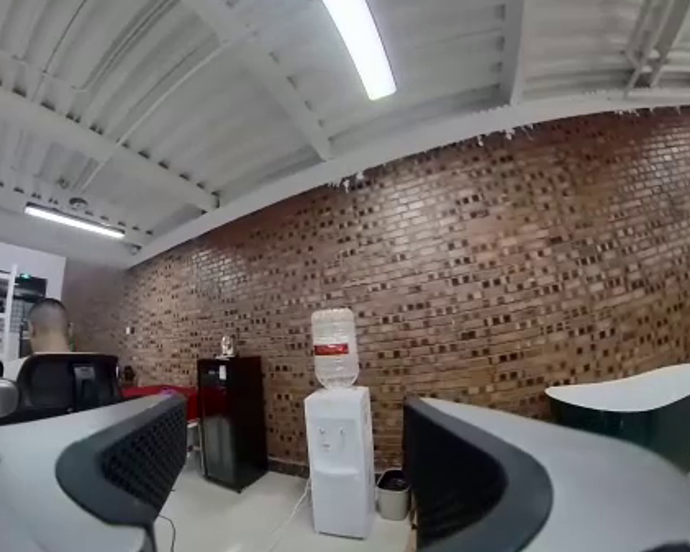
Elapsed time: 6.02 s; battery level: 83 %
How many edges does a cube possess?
Twelve edges.
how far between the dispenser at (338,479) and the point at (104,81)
approx 2.94 meters
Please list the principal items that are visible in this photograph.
The photograph shows a water dispenser with a bottle, a small dark refrigerator, a waste bin, a red-covered table, an office chair, a seated person, a brick wall and ceiling lights.
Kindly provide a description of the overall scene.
The image presents an indoor room with a patterned brown brick wall and a white ceiling fitted with bright linear lights. A water dispenser stands against the wall near a dark cabinet-like appliance, while a person is seen from behind at the left. Parts of a grey and black gripper occupy the lower foreground.
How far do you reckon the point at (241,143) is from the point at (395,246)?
I'd say 1.67 meters.
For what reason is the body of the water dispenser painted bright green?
It is white, not green.
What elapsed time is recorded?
6.02 s
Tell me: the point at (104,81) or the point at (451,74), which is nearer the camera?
The point at (104,81) is closer to the camera.
